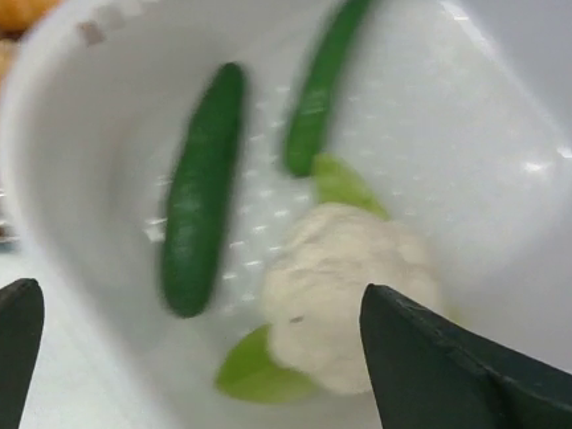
measured distance the spot at pixel (x=102, y=85) to the spot at pixel (x=130, y=238) (millimetres) = 115
real distance the spot at pixel (x=160, y=163) to the spot at pixel (x=461, y=158) (millimetres) = 209
depth reading for the spot at pixel (x=160, y=163) (millimetres) = 397
depth order the spot at pixel (x=17, y=371) vs the spot at pixel (x=102, y=85) - farther = spot at pixel (x=102, y=85)
d(the spot at pixel (x=277, y=141), the spot at pixel (x=472, y=302)) (millimetres) = 172
the spot at pixel (x=277, y=141) depth estimate (millimetres) = 404
the spot at pixel (x=461, y=158) distance from lens (millimetres) = 418
lens-to-spot at pixel (x=130, y=238) distance (millimetres) = 383
